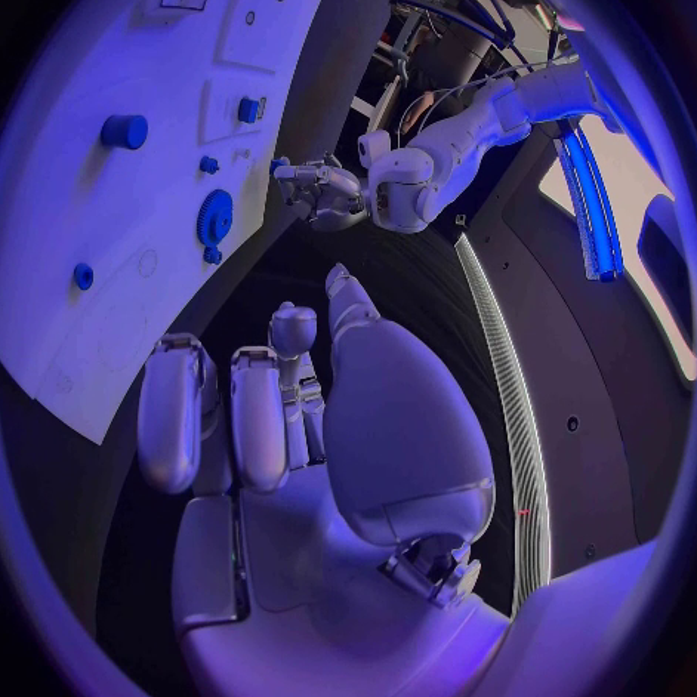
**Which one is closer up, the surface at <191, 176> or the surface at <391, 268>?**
The surface at <191, 176>

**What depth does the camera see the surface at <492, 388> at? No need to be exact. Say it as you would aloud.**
One thousand one hundred eighty-six millimetres

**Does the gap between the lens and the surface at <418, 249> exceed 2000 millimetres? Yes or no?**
No

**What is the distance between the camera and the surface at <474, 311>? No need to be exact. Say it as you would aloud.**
One thousand six hundred ninety-eight millimetres

